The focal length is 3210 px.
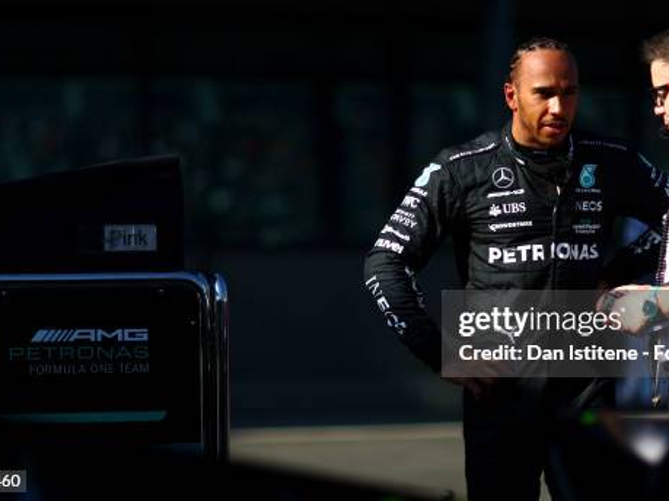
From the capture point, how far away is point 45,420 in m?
7.04

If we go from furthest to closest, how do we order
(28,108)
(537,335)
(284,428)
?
(28,108) → (284,428) → (537,335)

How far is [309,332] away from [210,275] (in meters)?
20.3

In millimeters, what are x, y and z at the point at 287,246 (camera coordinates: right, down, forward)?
(-406, -32, 27911)

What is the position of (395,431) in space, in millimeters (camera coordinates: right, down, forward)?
(400, 1186, 20966)

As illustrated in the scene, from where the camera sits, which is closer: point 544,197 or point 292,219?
point 544,197

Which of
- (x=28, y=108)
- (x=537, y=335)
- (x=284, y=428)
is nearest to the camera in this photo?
(x=537, y=335)

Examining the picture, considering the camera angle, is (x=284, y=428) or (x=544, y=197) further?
(x=284, y=428)

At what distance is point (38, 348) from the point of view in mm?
7064

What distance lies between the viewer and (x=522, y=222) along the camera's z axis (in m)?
7.89

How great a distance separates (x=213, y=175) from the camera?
90.0 ft

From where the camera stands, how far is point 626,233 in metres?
15.0

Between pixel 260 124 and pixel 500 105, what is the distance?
2588 millimetres

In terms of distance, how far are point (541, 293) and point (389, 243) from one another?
1.30ft

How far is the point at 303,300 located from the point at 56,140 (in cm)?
263

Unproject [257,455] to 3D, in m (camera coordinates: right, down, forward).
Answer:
(-0.46, 1.21, 19.04)

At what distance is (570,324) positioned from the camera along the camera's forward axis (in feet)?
26.1

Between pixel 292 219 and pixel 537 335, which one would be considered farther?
pixel 292 219

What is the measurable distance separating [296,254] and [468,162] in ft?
65.0

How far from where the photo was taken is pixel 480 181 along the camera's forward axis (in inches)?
313

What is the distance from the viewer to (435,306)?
2845cm

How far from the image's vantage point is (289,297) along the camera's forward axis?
90.9 feet

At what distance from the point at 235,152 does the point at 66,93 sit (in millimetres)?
1644
